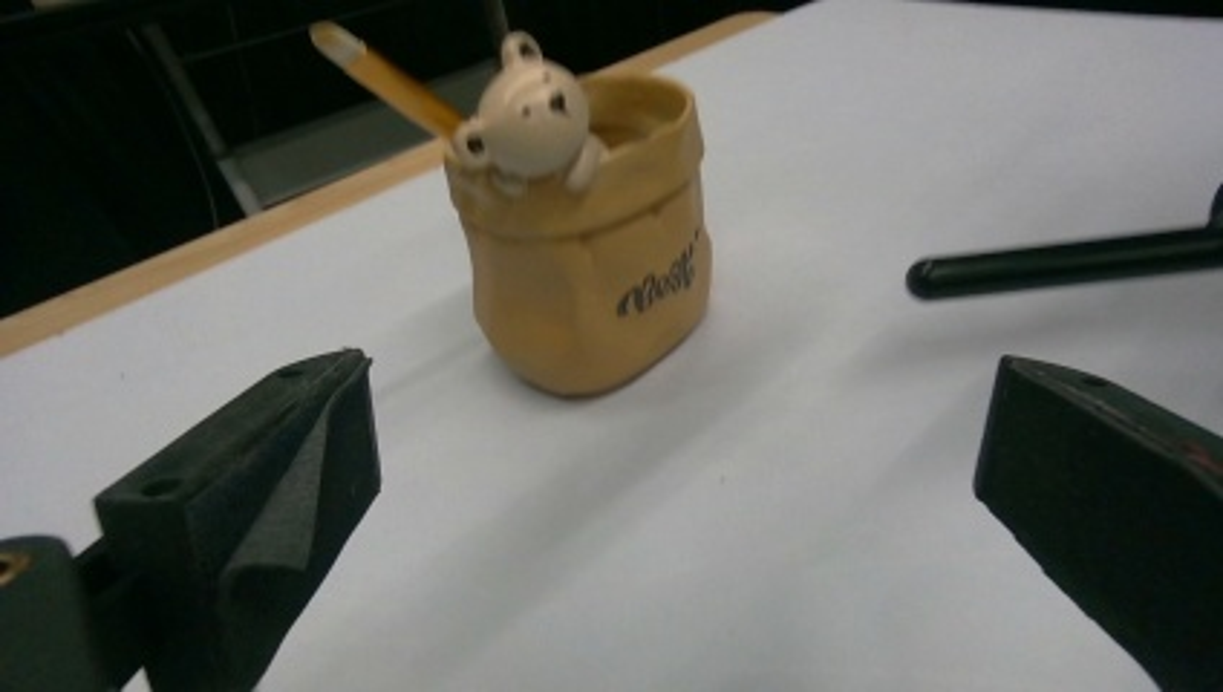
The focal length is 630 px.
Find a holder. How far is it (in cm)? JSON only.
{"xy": [592, 266], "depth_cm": 17.7}
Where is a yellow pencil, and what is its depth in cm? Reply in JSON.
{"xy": [387, 79], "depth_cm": 13.4}
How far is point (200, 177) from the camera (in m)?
1.373
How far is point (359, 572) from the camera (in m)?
0.170
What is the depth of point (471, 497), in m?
0.184
